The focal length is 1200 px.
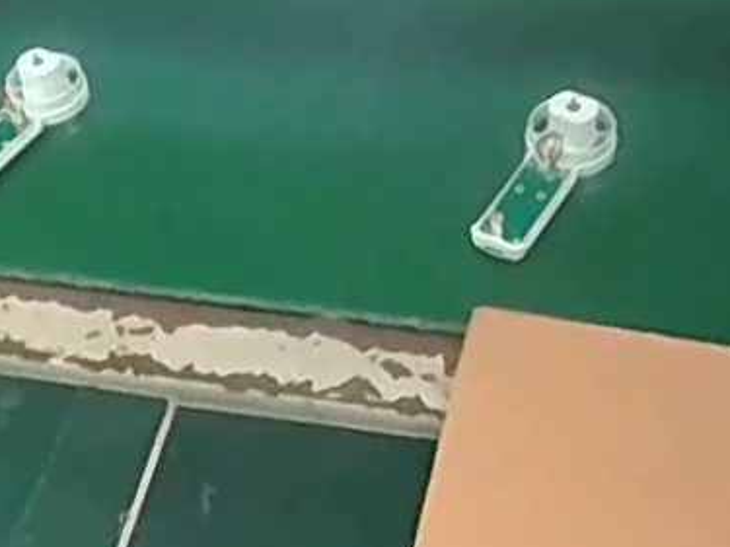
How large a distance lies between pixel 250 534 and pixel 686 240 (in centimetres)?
48.6

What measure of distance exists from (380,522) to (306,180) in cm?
35.5

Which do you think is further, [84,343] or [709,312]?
[709,312]

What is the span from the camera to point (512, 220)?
1.718 ft

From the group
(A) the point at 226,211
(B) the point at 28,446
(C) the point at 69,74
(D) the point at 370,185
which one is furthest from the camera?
(A) the point at 226,211

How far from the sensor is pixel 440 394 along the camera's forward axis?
18.55 inches

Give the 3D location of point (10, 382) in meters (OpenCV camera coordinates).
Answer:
(-0.146, 0.045, 0.491)

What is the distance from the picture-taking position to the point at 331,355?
1.600ft

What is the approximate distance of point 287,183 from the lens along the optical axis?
0.763 metres

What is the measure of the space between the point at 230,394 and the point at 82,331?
7.4 centimetres

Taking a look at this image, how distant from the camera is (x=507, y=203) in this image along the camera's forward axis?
527 mm

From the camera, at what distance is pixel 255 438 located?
465mm

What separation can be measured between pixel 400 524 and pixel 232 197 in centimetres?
39.8

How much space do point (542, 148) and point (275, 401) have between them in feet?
0.559

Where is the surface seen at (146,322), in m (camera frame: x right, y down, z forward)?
(-0.092, 0.021, 0.505)

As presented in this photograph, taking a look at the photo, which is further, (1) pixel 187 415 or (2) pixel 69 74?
(2) pixel 69 74

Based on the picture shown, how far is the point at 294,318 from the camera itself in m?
0.504

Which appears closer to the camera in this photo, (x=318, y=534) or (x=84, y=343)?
(x=318, y=534)

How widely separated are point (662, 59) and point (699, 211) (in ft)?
0.378

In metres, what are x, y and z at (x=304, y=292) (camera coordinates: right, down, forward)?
(-0.040, 0.013, 0.787)

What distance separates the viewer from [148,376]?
485 millimetres

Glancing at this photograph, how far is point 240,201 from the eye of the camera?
788 millimetres

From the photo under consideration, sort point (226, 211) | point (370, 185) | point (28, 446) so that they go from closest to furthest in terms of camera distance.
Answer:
1. point (28, 446)
2. point (370, 185)
3. point (226, 211)
